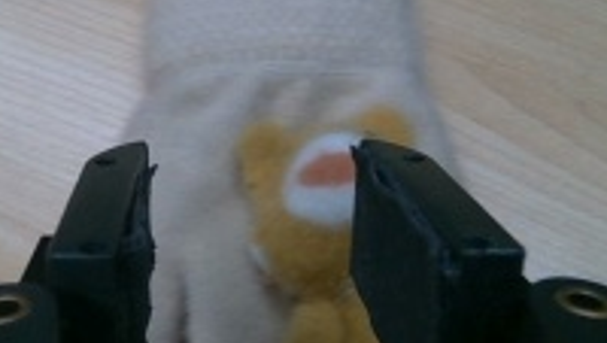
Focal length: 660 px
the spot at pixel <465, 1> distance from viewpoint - 0.21 m
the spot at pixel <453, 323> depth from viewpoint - 0.07 m
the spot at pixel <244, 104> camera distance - 0.16 m
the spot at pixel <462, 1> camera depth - 0.21 m
